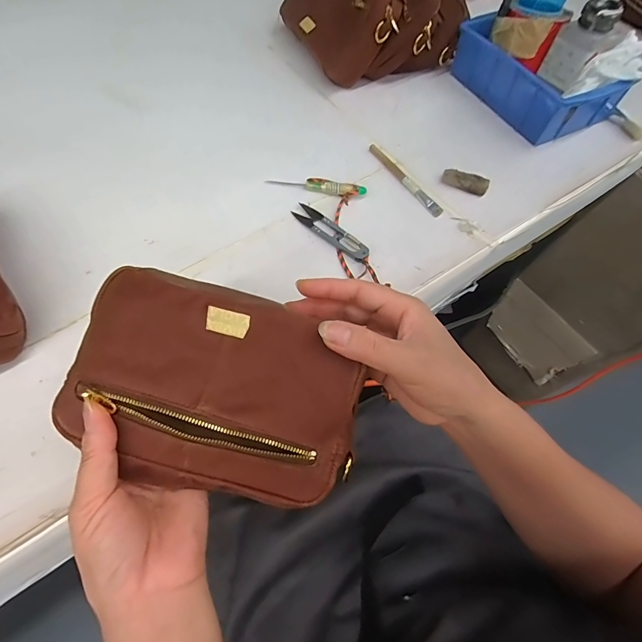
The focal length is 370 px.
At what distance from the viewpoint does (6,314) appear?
11.96 inches

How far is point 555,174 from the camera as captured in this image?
45.3 cm

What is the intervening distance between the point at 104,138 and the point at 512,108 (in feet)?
1.775

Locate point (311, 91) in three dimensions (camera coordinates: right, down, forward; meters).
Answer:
(-0.013, -0.328, 0.532)

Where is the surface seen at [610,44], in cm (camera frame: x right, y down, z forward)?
(34.3, -32.7, 44.1)

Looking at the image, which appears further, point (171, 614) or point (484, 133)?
point (484, 133)

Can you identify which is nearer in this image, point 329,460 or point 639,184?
point 329,460

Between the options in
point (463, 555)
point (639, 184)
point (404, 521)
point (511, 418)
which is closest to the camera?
point (511, 418)

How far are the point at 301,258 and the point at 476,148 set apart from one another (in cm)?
26.7

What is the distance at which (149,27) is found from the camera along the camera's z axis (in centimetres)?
76.8

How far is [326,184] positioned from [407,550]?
408mm

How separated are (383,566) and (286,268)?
32.2 centimetres

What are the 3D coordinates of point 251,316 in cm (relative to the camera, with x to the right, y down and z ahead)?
(-4.5, -0.3, 24.0)

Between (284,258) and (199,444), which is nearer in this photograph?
(199,444)

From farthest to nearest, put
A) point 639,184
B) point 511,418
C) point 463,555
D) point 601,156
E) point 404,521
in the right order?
point 639,184
point 601,156
point 404,521
point 463,555
point 511,418

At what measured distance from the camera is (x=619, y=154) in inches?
18.44

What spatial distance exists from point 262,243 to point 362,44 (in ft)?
1.011

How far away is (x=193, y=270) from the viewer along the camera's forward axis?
0.377 m

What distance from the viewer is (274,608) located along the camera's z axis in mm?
389

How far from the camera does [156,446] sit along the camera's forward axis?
227mm

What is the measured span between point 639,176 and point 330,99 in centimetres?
46.5

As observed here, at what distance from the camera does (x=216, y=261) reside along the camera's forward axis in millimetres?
388

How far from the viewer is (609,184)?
1.582 feet
